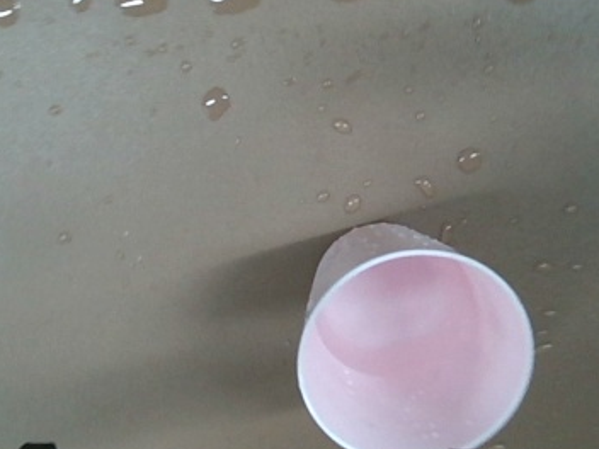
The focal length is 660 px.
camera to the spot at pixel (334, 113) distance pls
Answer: approximately 27.9 cm
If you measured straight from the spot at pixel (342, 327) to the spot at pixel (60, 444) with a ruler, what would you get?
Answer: approximately 14.7 cm
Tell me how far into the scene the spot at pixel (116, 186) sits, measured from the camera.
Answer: approximately 28.3 cm
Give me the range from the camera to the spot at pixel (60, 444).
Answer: approximately 31.1 cm
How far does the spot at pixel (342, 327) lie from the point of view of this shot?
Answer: approximately 29.8 cm
